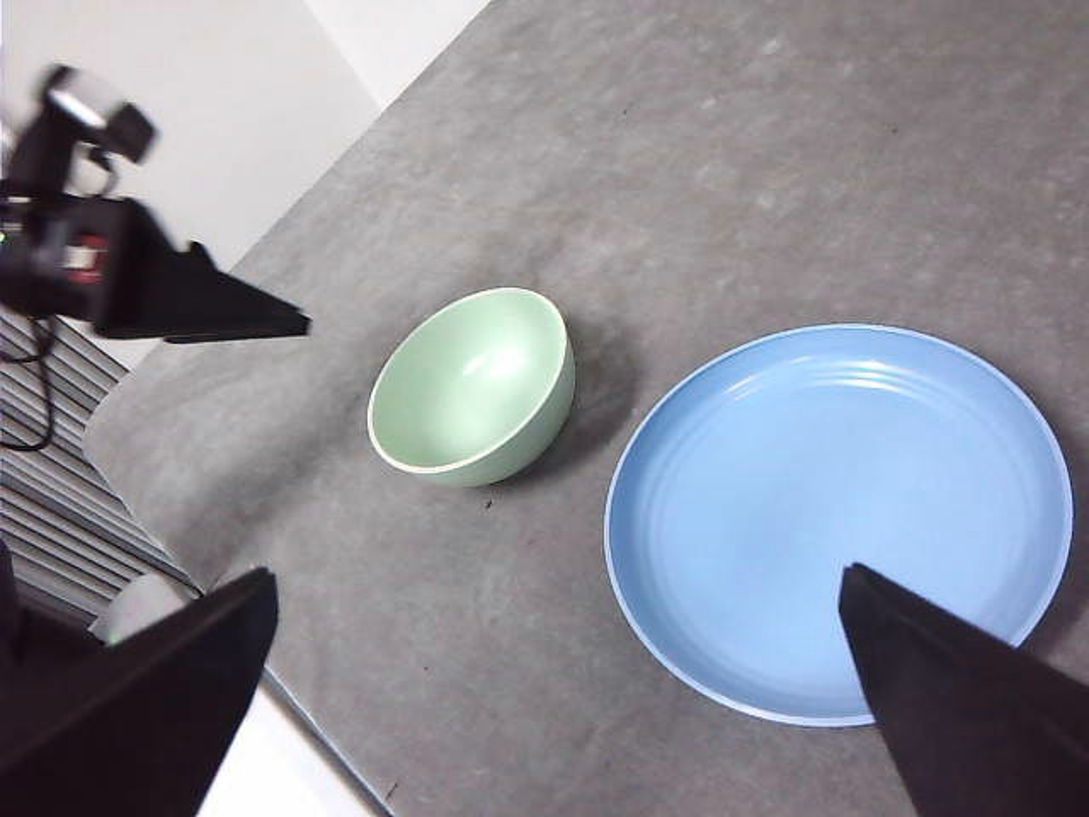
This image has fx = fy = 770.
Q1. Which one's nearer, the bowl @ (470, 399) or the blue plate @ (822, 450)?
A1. the blue plate

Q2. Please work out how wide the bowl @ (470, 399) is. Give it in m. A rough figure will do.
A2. 0.13 metres

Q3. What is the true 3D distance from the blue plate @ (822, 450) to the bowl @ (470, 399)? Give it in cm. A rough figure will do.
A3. 24 centimetres

